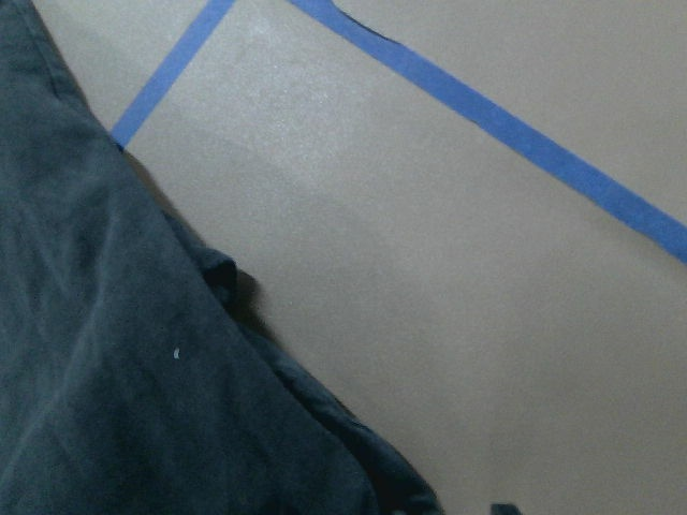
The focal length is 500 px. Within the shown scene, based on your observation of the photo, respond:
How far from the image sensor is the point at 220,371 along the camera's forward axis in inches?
5.70

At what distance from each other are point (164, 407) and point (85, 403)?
2.3 cm

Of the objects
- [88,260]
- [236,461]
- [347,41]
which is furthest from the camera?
[347,41]

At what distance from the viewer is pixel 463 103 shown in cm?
17.3

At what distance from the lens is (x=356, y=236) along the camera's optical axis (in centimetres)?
17.4

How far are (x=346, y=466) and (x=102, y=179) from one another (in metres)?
0.123

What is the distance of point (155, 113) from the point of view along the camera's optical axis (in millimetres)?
199

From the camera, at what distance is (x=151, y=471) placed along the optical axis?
144mm

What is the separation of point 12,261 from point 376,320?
13.1 centimetres

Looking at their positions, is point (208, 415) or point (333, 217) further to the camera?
point (333, 217)

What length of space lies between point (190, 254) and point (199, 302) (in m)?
0.018

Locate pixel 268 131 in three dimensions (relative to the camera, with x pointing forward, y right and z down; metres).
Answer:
(0.187, -0.029, -0.047)

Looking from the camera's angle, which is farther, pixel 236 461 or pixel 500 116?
pixel 500 116

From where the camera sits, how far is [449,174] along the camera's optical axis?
17.1 cm

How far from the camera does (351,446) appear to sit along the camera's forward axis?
0.153 metres

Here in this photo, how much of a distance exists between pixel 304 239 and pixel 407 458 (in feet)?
0.267

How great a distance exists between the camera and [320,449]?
14.5 centimetres

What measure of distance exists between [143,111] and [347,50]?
0.280 ft

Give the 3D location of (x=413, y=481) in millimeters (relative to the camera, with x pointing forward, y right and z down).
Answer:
(155, 22, 71)

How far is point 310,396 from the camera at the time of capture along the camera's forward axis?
0.497ft

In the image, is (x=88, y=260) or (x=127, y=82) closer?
(x=88, y=260)

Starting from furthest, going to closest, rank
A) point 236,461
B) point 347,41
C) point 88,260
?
point 347,41
point 88,260
point 236,461

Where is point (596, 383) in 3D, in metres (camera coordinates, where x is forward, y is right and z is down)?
(0.152, 0.077, 0.039)
